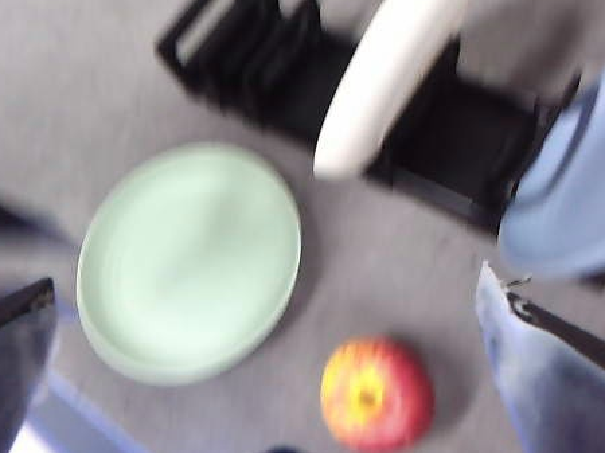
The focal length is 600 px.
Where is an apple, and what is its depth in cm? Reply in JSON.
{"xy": [375, 395], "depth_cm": 37.4}
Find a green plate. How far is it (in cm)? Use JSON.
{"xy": [190, 261], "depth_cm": 51.8}
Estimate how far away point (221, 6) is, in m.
0.63
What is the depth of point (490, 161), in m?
0.47
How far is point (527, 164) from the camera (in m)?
0.44
